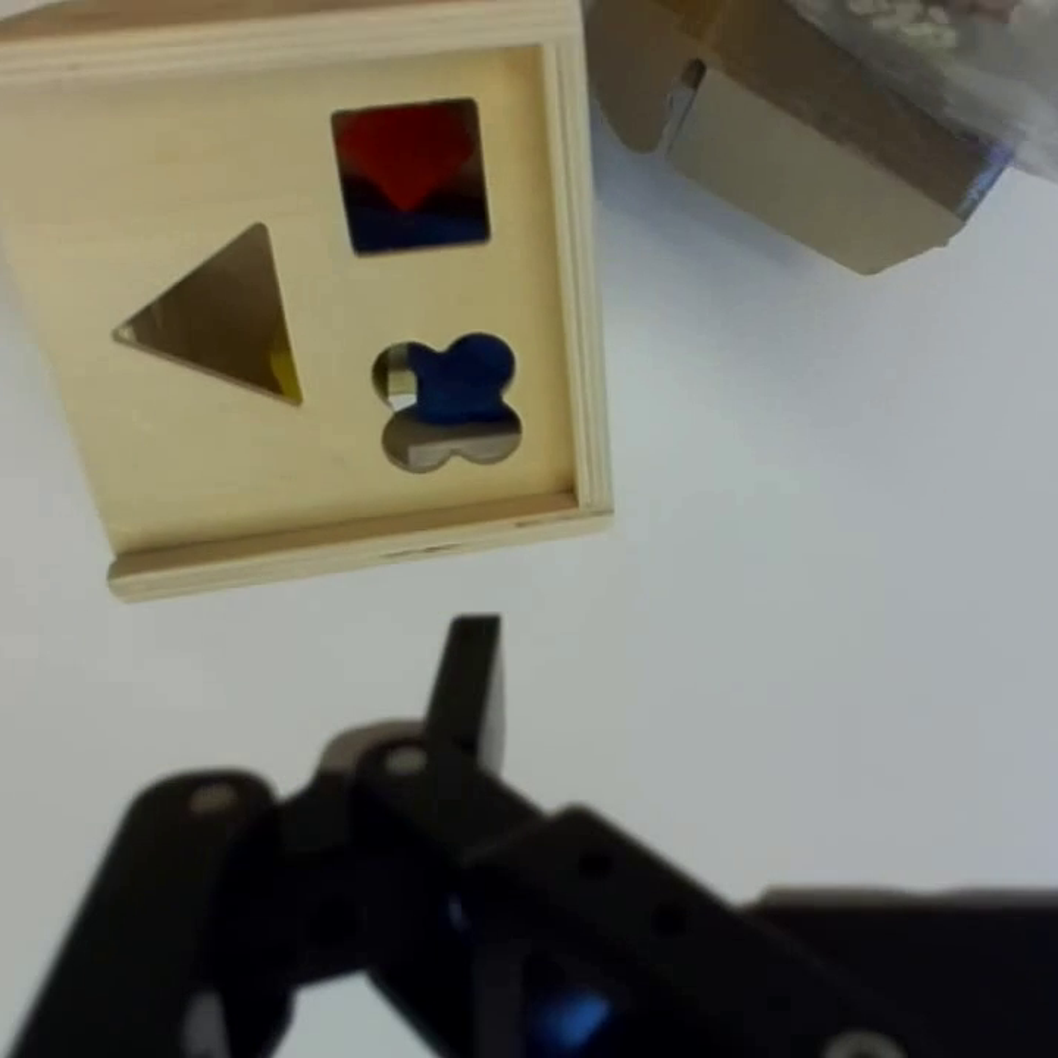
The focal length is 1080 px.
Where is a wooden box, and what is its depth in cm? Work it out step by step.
Pixel: (332, 310)
Endpoints: (24, 306), (592, 258)
Span in the image = √((592 − 24)² + (306 − 258)²) = 570 px
Actual span ≈ 13.6 cm
Distance from the camera = focal length × actual span ÷ span in the image = 1080 × 13.6 ÷ 570 = 25.8 cm
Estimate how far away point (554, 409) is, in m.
0.291
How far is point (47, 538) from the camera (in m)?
0.426
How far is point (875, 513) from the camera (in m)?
0.491
